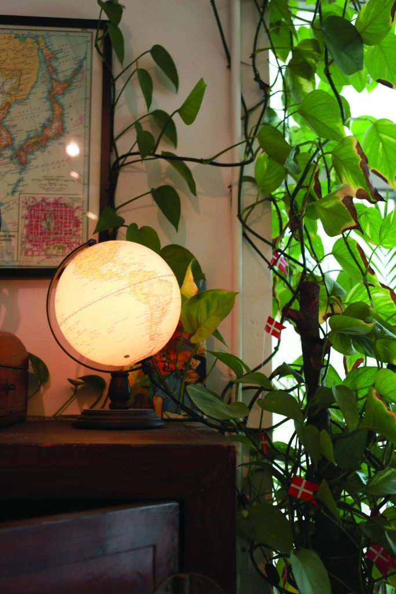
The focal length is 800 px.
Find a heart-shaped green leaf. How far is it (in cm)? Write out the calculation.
Position in the image: (353, 169)
Edge pixels: (340, 141), (371, 202)
Span in the image = √((371 - 340)² + (202 - 141)²) = 68 px
True span ≈ 14.7 cm
Depth = focal length · true span / span in the image = 800 · 14.7 / 68 = 172.9 cm
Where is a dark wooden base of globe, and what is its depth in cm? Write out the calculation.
Position in the image: (119, 419)
Edge pixels: (73, 422), (162, 419)
Span in the image = √((162 - 73)² + (422 - 419)²) = 89 px
True span ≈ 17.0 cm
Depth = focal length · true span / span in the image = 800 · 17.0 / 89 = 152.8 cm
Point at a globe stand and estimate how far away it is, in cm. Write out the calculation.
Position in the image: (117, 380)
Edge pixels: (66, 257), (124, 428)
Span in the image = √((124 - 66)² + (428 - 257)²) = 181 px
True span ≈ 35.2 cm
Depth = focal length · true span / span in the image = 800 · 35.2 / 181 = 155.6 cm
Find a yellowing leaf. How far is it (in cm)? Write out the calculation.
Position in the image: (189, 285)
Edge pixels: (188, 298), (190, 263)
Span in the image = √((190 - 188)² + (298 - 263)²) = 35 px
True span ≈ 7.5 cm
Depth = focal length · true span / span in the image = 800 · 7.5 / 35 = 171.4 cm
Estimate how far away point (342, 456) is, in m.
1.535
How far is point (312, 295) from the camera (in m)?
1.757
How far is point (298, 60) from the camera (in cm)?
198.4
